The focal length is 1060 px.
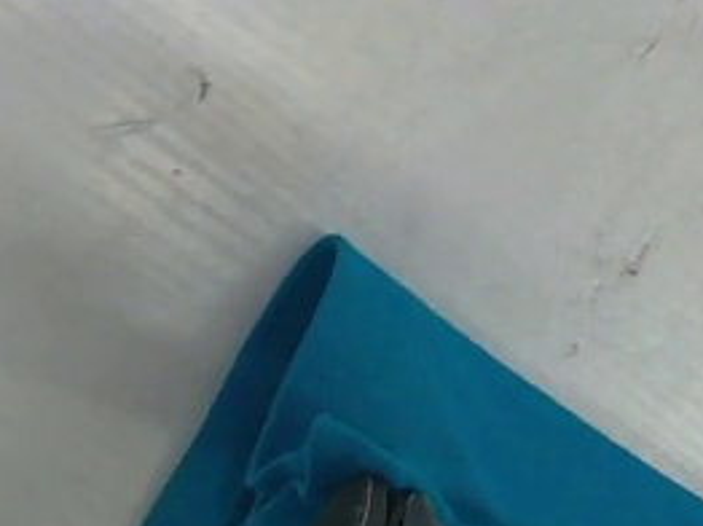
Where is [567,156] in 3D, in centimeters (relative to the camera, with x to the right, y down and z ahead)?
(4.3, -2.1, 21.3)

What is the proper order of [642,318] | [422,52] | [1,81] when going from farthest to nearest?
[642,318], [422,52], [1,81]

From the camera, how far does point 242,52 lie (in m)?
0.192

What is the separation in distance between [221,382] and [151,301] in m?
0.020

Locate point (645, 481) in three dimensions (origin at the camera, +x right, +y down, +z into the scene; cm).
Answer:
(6.5, 4.8, 22.5)

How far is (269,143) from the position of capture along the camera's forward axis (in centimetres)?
19.6

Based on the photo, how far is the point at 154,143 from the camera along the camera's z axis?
0.190 metres

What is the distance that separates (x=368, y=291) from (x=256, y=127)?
36 mm

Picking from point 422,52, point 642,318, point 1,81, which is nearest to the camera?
point 1,81

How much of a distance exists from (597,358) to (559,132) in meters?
0.048

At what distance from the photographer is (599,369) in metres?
0.223

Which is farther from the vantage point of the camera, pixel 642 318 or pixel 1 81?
pixel 642 318

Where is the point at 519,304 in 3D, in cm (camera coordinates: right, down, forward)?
(3.4, 0.9, 21.5)

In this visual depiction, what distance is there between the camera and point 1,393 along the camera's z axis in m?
0.188

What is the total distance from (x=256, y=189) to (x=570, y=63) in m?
0.067

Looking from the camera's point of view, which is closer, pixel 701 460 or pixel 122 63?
pixel 122 63

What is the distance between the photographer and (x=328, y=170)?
7.86 inches

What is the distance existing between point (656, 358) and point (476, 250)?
5.0 centimetres

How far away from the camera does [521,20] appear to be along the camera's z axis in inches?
8.13

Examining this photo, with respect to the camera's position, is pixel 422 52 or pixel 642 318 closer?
pixel 422 52

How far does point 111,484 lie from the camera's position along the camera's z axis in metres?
0.196

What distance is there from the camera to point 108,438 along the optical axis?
19.4 cm

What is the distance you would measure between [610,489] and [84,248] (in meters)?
0.119
